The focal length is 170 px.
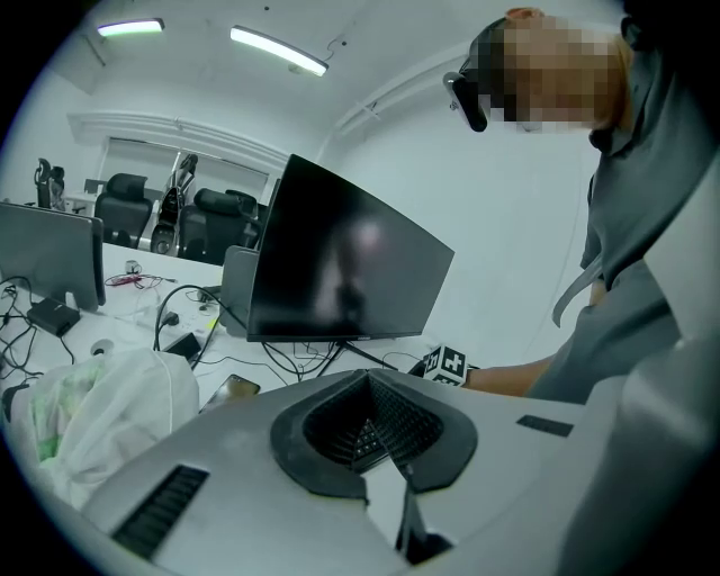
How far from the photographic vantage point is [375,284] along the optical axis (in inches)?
17.29

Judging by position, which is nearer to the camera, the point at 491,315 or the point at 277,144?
the point at 491,315

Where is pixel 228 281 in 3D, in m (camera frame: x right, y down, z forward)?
(-0.337, -0.015, 0.364)

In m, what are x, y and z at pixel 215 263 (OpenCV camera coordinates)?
(-1.250, -0.205, 1.171)

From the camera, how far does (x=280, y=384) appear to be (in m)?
0.351

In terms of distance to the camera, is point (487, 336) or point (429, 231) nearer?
point (487, 336)

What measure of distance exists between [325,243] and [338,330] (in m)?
0.222

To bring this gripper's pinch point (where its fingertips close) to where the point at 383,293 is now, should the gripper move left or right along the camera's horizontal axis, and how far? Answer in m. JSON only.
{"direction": "right", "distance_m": 0.049}

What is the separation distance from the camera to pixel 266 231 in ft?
0.856

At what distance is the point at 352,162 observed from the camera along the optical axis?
2.212m

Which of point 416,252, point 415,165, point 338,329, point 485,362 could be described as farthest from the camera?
point 415,165

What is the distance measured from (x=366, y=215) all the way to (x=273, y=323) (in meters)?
0.303

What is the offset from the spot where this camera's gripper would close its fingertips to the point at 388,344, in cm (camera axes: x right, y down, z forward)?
(10.7, 19.9, 61.5)

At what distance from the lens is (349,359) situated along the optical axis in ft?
1.743

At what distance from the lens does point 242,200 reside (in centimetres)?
112.1

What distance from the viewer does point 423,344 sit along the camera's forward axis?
0.849 meters

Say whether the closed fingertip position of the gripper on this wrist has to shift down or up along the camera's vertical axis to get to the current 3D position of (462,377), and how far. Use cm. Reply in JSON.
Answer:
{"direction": "down", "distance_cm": 11.7}

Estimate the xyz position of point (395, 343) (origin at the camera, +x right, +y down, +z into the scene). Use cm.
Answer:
(15.1, 25.8, 75.4)

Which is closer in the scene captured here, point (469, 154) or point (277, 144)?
point (469, 154)

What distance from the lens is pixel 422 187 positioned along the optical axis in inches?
48.48

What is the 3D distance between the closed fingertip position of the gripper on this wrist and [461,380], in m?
0.269

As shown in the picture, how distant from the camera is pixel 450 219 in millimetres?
1024

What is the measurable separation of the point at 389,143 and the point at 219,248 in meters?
2.103

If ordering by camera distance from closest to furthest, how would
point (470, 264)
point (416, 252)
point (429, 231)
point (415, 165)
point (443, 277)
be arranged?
point (416, 252), point (443, 277), point (470, 264), point (429, 231), point (415, 165)

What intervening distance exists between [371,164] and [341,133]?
4.340 feet

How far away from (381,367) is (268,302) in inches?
16.97

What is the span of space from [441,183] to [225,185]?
3.468 meters
